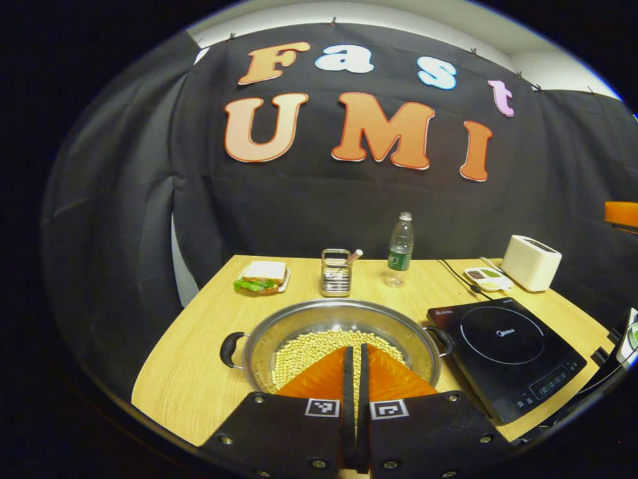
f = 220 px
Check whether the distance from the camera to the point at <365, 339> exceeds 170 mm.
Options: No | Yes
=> Yes
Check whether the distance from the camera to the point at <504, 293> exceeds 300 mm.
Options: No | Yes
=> Yes
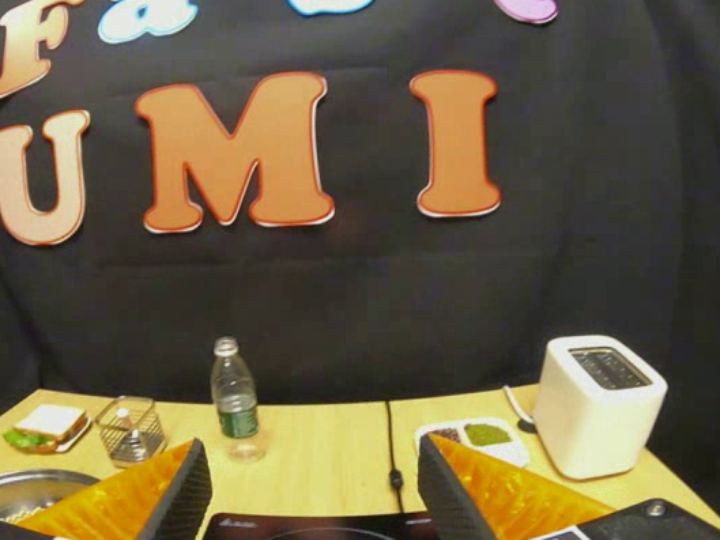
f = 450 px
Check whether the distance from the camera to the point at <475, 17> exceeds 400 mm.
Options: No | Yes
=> Yes
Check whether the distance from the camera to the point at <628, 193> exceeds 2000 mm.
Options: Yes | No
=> No
